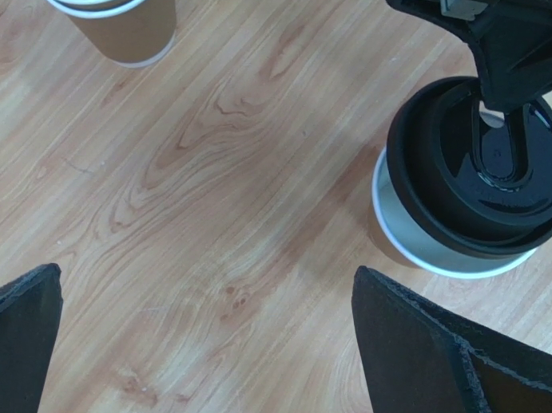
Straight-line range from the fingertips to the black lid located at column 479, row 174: 14.7 cm.
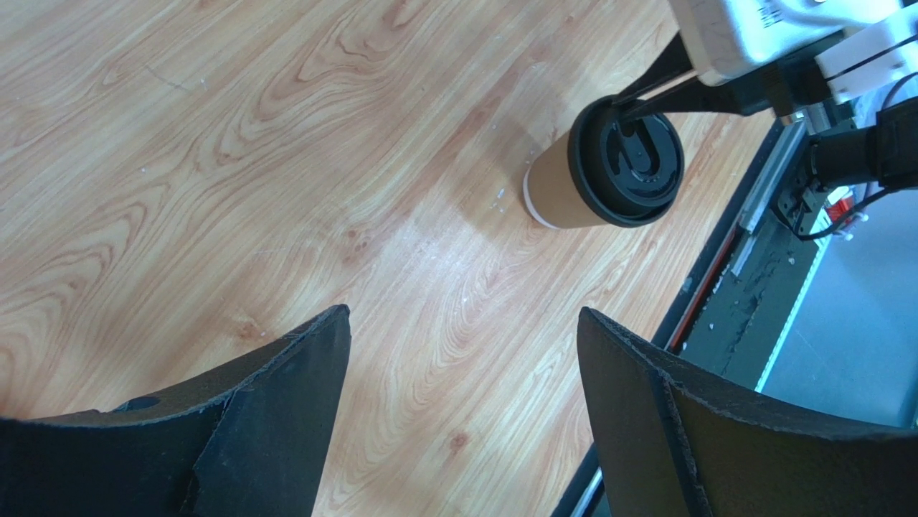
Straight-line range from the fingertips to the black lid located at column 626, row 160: 19.6 cm.
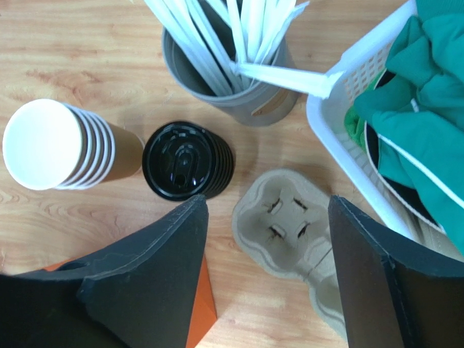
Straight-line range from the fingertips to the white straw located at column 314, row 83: 7.3 cm.
